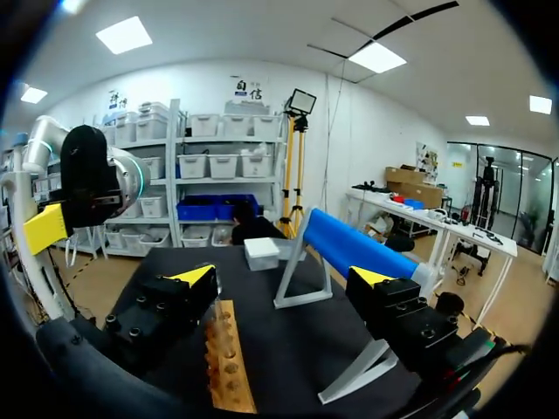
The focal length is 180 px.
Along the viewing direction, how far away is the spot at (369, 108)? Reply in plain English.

The spot at (369, 108) appears at a camera distance of 2.68 m.

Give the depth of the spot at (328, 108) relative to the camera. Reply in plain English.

The photo places the spot at (328, 108) at a depth of 2.47 m.

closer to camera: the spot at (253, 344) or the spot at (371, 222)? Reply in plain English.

When the spot at (253, 344) and the spot at (371, 222) are compared by distance to the camera, the closer is the spot at (253, 344).

